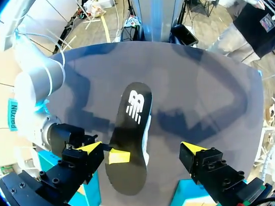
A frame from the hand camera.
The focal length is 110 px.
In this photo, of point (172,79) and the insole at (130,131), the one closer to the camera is the insole at (130,131).
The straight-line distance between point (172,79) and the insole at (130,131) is 12.7 inches.
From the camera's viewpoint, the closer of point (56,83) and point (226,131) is point (56,83).
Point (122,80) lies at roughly 18.0 inches from the camera.
